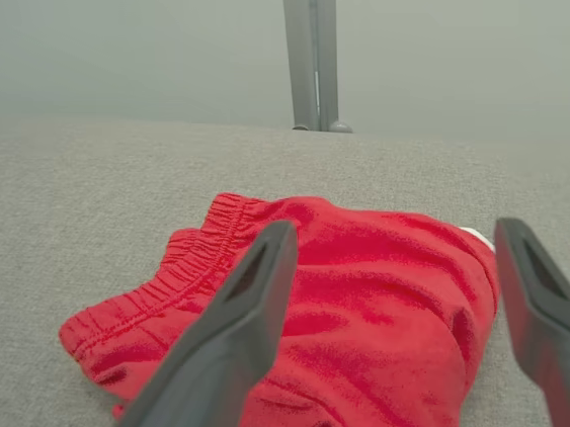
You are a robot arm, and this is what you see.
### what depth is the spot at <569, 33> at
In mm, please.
596 millimeters

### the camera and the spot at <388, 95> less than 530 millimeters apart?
no

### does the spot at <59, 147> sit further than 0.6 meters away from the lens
no

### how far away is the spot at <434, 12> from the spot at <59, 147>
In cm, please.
47.1 centimeters

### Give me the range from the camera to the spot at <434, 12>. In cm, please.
62.7 centimeters

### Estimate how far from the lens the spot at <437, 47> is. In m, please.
0.650 meters

